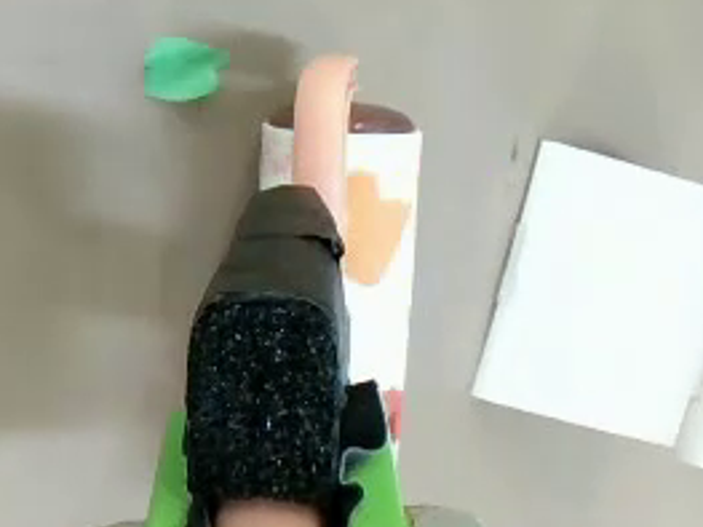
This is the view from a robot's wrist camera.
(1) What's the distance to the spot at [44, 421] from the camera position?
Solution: 247 mm
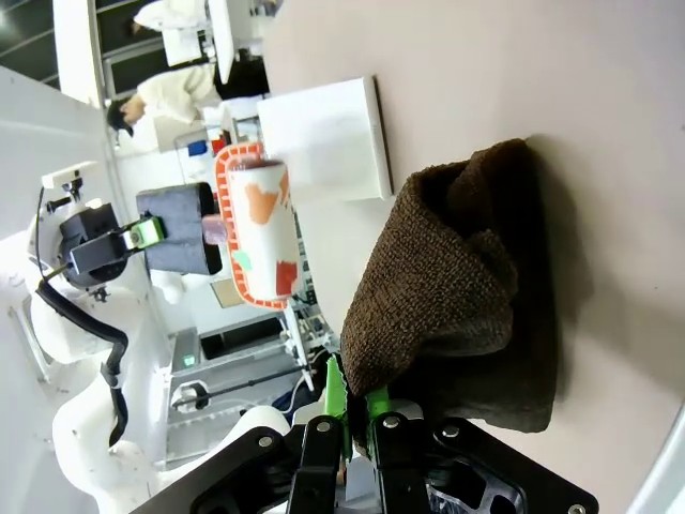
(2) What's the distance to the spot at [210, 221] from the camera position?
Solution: 324 mm
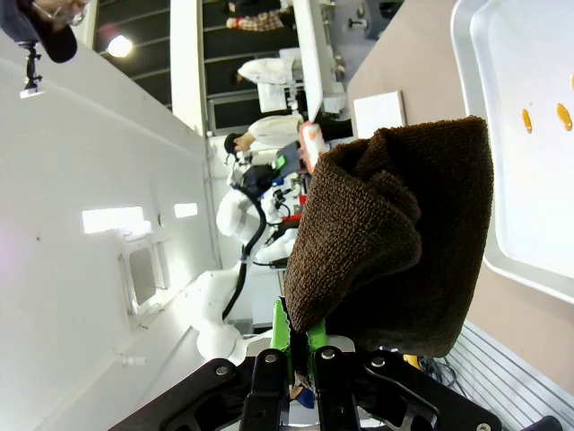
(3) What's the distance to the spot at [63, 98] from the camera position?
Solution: 1913 mm
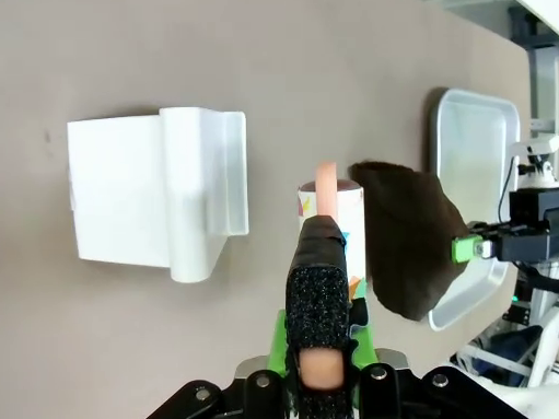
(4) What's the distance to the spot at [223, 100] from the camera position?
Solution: 329 mm
